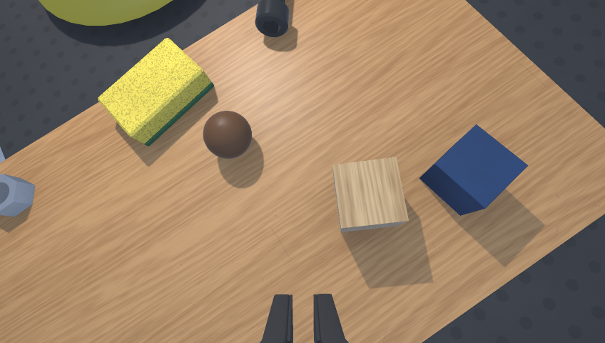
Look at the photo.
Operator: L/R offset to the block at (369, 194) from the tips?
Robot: right: 45 mm
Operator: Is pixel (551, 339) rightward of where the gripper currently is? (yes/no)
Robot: yes
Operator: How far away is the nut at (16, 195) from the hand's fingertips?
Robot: around 296 mm
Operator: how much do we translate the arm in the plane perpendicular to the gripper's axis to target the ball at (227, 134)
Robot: left: 57 mm; up: 53 mm
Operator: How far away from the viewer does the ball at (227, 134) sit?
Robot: around 227 mm
